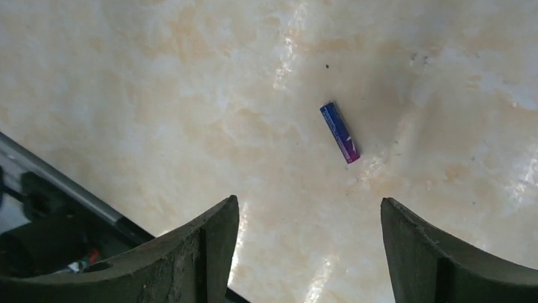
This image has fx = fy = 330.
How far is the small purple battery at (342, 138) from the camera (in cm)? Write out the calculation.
True size ≈ 4.3 cm
Endpoints: (326, 104), (354, 161)
Size in pixels = √((354 − 326)² + (161 − 104)²) = 64 px
Depth = focal length × true size ÷ size in pixels = 330 × 4.3 ÷ 64 = 22.2 cm
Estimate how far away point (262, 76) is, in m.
0.240
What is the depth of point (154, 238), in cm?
35.0
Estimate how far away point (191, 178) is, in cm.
29.9
